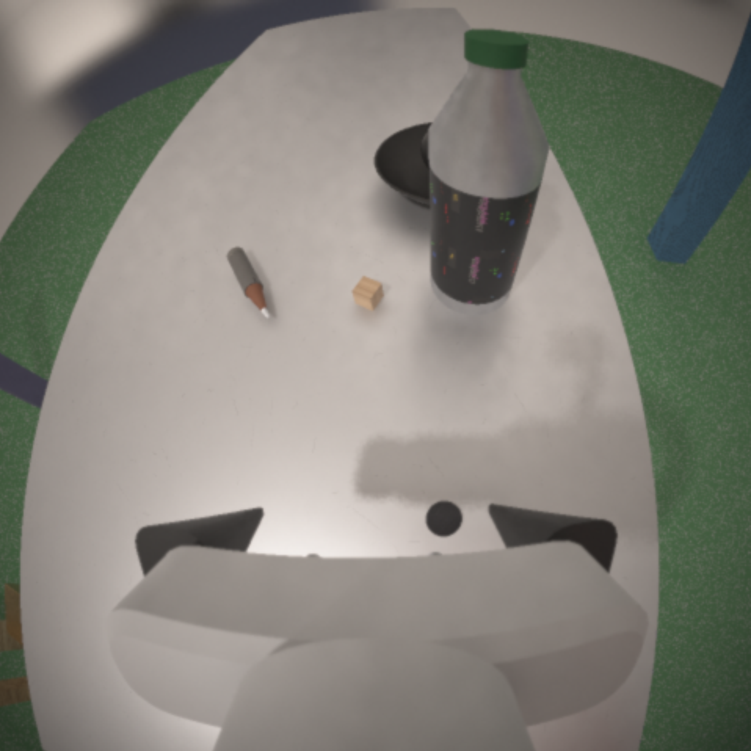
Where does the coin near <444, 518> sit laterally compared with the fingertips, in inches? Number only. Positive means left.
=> -1.7
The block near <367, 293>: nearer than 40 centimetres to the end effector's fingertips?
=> Yes.
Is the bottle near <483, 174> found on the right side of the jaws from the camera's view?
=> Yes.
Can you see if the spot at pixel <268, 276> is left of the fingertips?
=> Yes.
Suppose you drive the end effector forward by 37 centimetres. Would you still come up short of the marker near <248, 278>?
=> No.
